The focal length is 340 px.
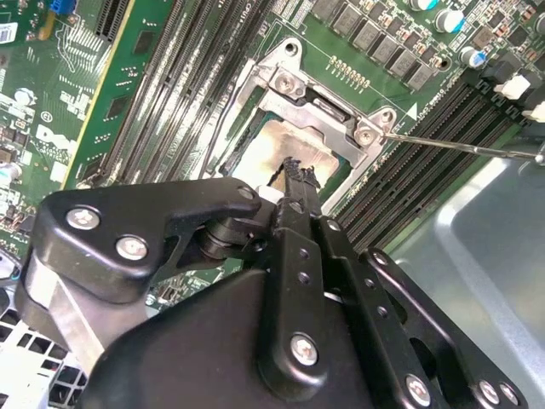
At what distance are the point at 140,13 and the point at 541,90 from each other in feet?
0.535

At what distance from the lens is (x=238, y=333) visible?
6.6 cm

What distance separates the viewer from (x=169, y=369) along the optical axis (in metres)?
0.053

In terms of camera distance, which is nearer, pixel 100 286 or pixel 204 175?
pixel 100 286

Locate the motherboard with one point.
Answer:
(81, 111)

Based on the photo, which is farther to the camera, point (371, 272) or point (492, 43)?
point (492, 43)

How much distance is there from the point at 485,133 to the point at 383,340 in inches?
5.48

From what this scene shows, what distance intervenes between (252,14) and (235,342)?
0.416 ft

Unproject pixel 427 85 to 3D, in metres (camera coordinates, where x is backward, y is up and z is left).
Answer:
(-0.155, 0.054, -0.072)

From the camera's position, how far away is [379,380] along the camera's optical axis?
2.62 inches

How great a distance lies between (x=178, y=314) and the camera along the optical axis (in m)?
0.064

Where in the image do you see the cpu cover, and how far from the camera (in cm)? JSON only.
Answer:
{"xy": [324, 109], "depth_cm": 15.5}

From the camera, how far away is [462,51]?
14.6 cm

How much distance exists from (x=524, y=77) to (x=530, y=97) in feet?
0.042

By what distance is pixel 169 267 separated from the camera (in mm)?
95

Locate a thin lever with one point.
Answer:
[444, 144]

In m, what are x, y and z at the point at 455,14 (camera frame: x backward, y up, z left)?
(-0.132, 0.074, -0.073)

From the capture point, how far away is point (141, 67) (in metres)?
0.140

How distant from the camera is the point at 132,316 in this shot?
0.217ft

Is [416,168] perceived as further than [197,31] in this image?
Yes
